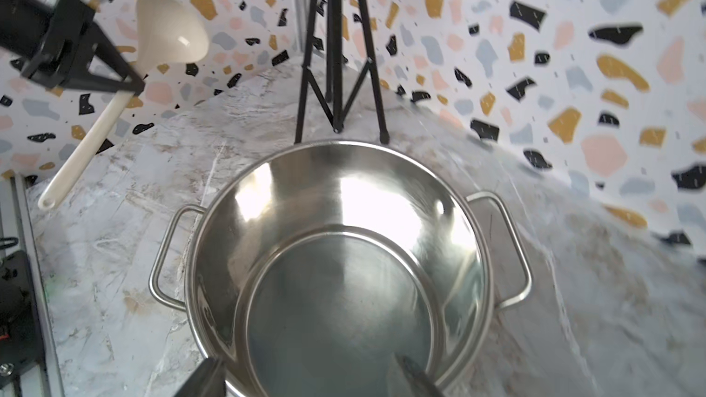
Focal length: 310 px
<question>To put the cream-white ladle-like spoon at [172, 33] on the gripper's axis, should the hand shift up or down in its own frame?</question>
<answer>Up.</answer>
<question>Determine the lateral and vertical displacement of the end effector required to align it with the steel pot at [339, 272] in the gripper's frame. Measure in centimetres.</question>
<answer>Right: 3.9 cm and down: 20.2 cm.</answer>
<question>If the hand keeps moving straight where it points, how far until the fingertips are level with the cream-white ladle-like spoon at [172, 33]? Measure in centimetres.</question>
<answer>About 35.1 cm.</answer>
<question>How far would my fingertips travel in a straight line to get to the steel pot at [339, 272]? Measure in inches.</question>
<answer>About 13.9 in.</answer>
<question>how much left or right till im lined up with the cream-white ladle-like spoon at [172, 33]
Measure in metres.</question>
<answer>Left: 0.168 m.</answer>
